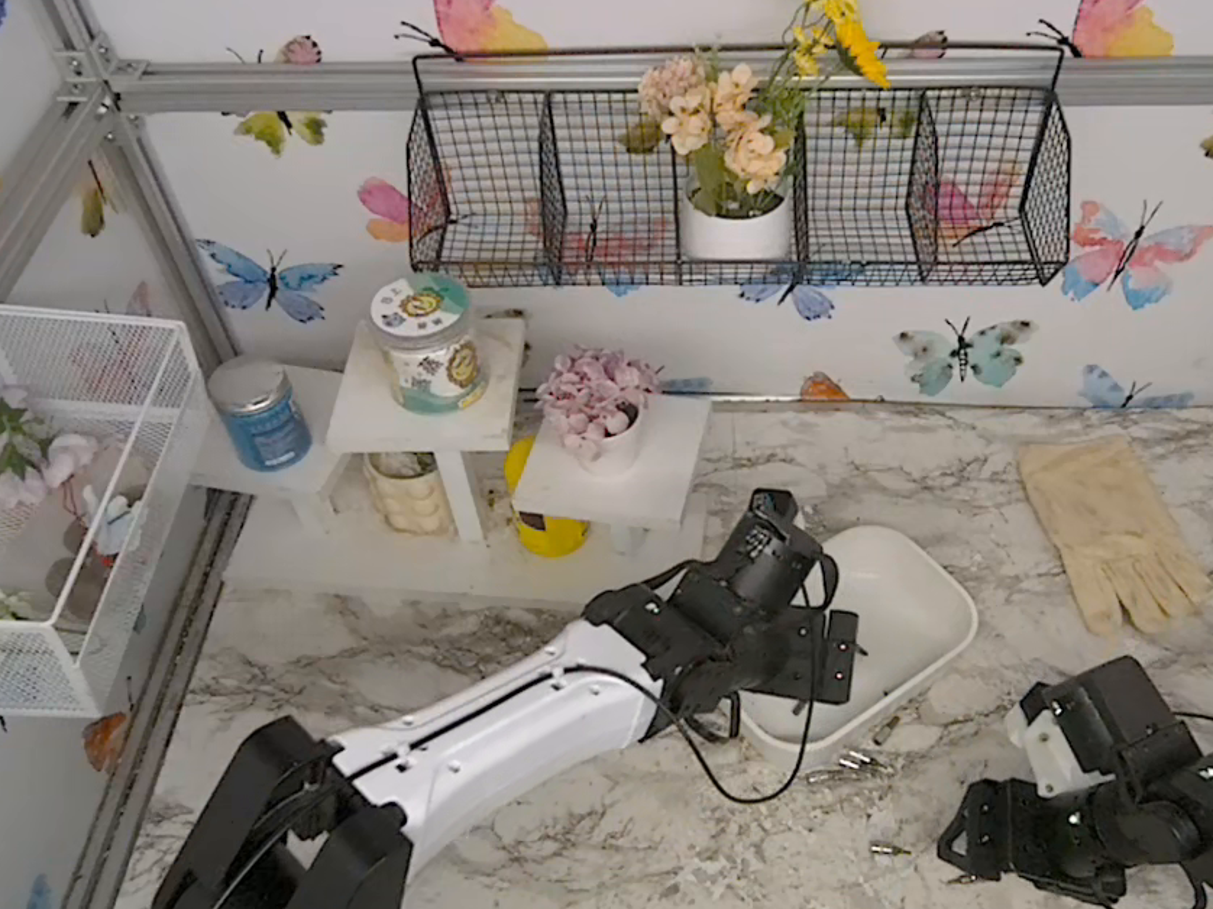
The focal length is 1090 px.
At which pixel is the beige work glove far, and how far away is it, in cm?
(1116, 547), 110.0 cm
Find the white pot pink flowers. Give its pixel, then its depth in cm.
(597, 398), 88.5 cm
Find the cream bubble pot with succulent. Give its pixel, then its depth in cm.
(408, 488), 105.2 cm
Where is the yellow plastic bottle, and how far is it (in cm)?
(549, 534), 104.5 cm
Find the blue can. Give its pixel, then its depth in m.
(267, 424), 0.921 m
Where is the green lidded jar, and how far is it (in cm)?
(434, 355), 86.2 cm
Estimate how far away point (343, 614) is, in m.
1.063
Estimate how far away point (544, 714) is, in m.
0.549
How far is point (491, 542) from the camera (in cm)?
109.8
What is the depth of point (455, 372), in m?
0.881
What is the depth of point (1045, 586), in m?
1.083
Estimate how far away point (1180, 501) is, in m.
1.150
